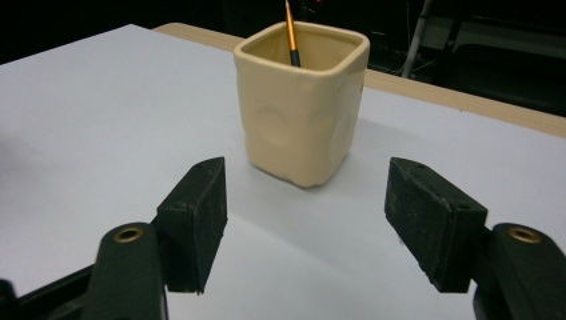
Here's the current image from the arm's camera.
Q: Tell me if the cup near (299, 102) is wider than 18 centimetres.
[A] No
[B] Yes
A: A
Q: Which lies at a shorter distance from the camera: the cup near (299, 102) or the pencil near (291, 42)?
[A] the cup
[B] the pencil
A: A
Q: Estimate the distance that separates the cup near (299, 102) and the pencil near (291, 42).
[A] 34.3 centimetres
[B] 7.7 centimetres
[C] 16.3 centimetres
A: B
